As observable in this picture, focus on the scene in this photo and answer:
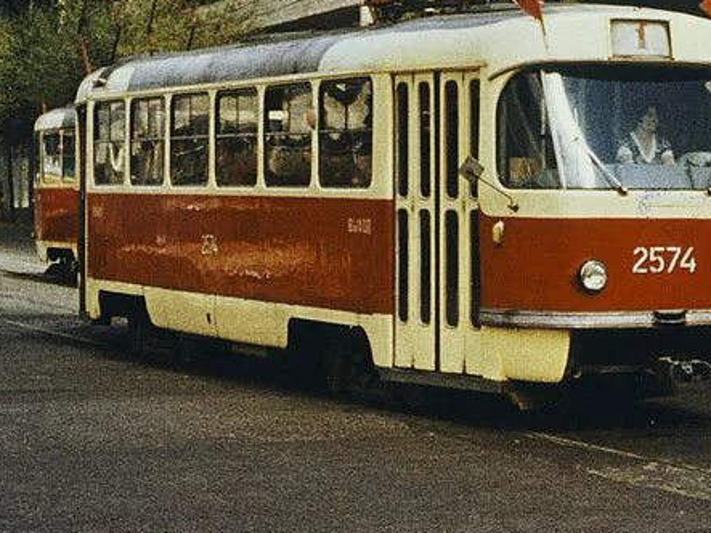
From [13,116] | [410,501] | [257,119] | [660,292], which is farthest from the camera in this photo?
[13,116]

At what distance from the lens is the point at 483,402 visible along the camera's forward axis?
15.3 metres

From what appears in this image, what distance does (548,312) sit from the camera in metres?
13.0

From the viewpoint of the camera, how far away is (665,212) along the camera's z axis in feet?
43.3

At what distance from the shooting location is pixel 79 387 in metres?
16.8

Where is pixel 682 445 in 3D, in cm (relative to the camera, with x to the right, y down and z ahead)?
(208, 114, 1280)

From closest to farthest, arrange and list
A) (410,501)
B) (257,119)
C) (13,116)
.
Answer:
(410,501), (257,119), (13,116)

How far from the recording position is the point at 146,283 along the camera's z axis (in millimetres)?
19171

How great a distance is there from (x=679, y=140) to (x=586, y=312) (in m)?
1.45

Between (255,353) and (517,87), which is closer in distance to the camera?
(517,87)

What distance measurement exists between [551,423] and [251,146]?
4154 mm

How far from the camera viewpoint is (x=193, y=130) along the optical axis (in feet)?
59.3

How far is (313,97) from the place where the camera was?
15.6 metres

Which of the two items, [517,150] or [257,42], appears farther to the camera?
[257,42]

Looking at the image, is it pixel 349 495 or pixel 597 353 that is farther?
pixel 597 353

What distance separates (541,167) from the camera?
13.2m

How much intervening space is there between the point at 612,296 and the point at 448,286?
1.30 meters

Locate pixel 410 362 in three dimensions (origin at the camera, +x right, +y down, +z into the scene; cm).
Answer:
(39, 67, 1430)

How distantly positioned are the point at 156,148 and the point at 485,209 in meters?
6.23

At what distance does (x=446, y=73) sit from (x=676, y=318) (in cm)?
236

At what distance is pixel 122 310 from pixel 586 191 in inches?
317

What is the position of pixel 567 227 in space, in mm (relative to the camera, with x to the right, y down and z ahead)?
(1368, -253, 12973)

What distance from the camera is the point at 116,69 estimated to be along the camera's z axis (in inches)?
797
